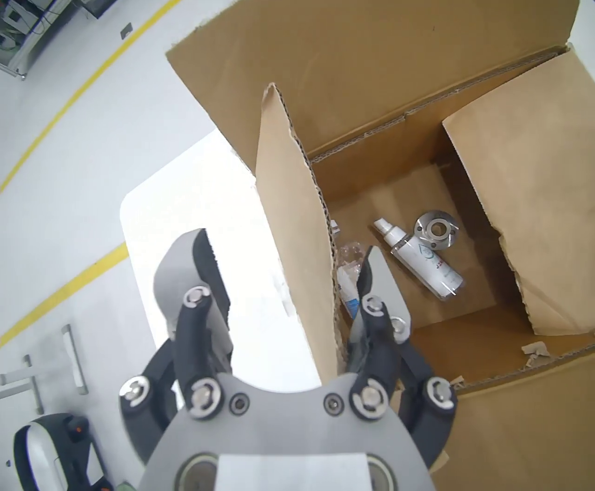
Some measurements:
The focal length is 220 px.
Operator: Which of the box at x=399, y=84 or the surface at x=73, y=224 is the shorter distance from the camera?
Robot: the box at x=399, y=84
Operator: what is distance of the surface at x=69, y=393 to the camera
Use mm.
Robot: around 1397mm
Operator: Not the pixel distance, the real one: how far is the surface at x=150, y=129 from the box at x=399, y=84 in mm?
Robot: around 1607mm
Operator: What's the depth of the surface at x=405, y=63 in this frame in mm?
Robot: around 161mm
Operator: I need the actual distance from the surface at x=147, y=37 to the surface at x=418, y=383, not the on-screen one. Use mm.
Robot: around 2246mm
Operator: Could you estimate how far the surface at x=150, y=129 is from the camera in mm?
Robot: around 1326mm
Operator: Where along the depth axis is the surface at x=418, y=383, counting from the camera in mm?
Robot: around 74mm
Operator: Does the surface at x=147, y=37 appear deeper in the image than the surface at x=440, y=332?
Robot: yes
